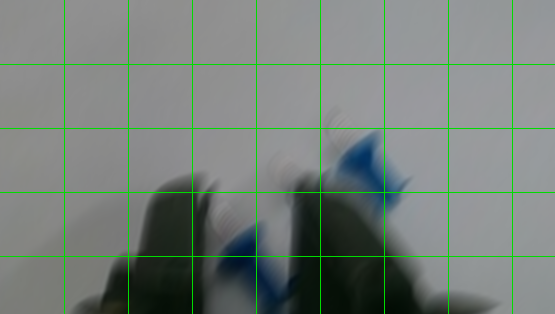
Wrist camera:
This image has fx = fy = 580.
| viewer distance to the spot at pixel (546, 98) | 150 millimeters |
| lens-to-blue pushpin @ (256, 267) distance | 112 millimeters |
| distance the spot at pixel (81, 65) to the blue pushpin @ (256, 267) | 62 millimeters |
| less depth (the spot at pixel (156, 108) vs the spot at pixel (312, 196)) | the spot at pixel (312, 196) |
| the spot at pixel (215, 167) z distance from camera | 124 millimeters |
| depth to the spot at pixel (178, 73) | 135 millimeters |
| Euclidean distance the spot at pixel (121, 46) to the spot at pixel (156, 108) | 19 millimeters |
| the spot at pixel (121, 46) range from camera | 136 millimeters |
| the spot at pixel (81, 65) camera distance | 131 millimeters |
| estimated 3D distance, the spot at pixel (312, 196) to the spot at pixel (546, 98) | 84 millimeters |
